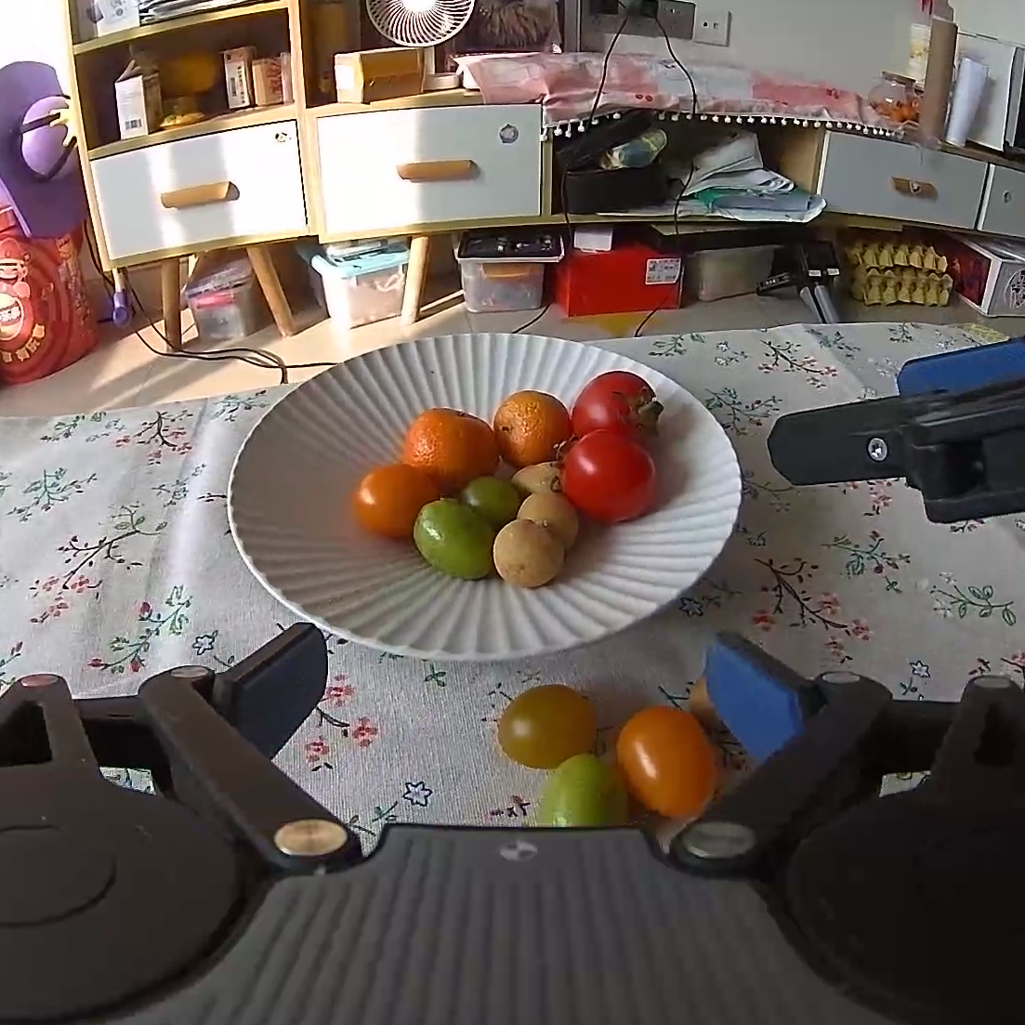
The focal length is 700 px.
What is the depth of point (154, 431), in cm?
36.6
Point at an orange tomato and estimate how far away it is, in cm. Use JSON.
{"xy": [664, 762], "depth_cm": 19.2}
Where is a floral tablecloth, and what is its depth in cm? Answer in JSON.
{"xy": [72, 550], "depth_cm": 28.6}
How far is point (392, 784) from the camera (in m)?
0.209
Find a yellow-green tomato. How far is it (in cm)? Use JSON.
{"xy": [547, 723], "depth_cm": 20.7}
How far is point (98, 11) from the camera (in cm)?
75.1
